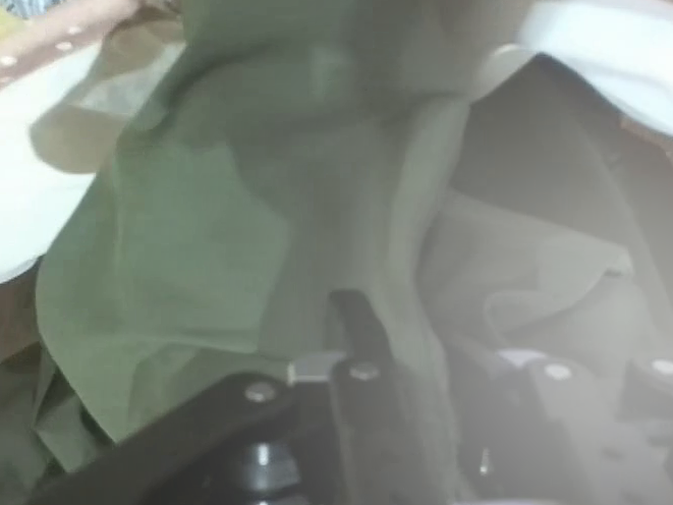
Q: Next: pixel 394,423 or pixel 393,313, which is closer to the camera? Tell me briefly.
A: pixel 394,423
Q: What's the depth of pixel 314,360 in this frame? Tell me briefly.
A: Around 13.4 centimeters.
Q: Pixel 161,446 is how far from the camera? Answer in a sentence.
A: It's 10.3 centimeters away.
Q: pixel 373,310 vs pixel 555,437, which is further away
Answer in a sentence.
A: Pixel 373,310 is farther.
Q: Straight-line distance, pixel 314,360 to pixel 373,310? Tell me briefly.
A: Roughly 2.4 centimeters.
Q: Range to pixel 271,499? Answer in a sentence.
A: That's 12.1 centimeters.
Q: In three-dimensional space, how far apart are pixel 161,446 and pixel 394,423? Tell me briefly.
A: Close to 3.3 centimeters.
